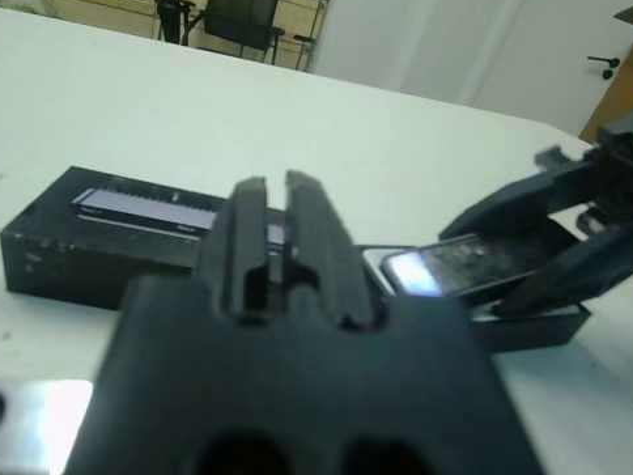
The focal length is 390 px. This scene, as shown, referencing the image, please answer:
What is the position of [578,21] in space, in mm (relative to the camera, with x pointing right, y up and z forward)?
(1399, 1158, 2145)

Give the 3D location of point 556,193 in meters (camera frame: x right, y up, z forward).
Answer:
(0.114, 0.022, 0.197)

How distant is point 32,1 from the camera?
169.1cm

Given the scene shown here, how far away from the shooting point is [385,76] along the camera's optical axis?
2.57 m

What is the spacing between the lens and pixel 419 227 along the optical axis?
26.9 centimetres

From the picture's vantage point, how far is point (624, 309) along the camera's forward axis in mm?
260

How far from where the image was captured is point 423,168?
0.38 metres

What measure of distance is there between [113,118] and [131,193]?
159 mm

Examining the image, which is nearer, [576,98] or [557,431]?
[557,431]

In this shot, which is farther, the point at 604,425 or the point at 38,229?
the point at 604,425

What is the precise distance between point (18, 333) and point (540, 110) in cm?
270.0

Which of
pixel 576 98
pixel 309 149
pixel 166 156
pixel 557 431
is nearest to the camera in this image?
pixel 557 431

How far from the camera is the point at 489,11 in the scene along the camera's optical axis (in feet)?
8.17

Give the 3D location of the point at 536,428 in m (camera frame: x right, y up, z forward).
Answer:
(0.079, -0.069, 0.152)

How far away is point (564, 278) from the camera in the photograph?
0.16 metres

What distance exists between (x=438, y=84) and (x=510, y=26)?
0.54m

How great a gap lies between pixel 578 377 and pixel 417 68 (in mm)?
2736

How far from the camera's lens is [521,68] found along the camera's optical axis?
2.45 metres

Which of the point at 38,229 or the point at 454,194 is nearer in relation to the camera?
the point at 38,229

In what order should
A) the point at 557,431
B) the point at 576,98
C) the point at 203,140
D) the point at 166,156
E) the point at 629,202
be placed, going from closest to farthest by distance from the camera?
the point at 557,431 → the point at 629,202 → the point at 166,156 → the point at 203,140 → the point at 576,98

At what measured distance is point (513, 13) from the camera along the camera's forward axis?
2.53 meters

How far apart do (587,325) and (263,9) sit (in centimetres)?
225.9

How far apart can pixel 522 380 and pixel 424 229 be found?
0.12 meters
